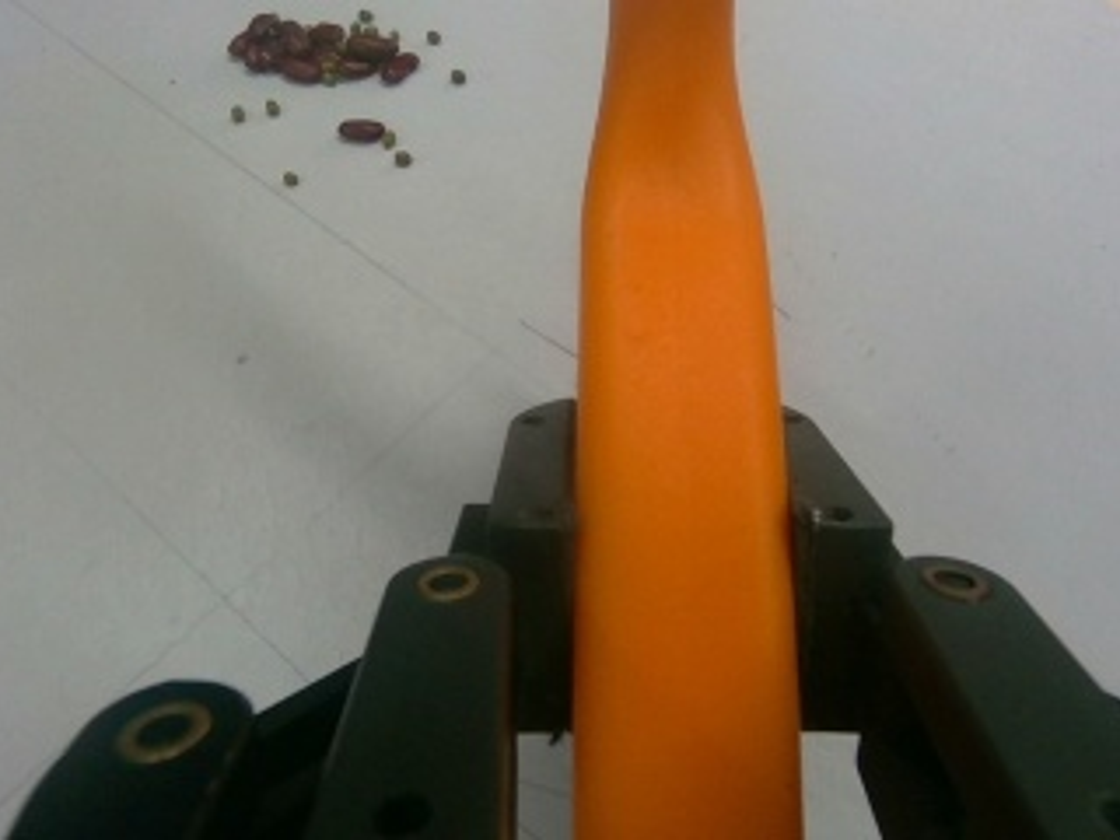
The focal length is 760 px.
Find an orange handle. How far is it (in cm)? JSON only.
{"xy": [687, 680], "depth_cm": 7.4}
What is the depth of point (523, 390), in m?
0.207
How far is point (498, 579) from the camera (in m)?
0.072
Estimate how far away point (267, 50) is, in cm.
26.4
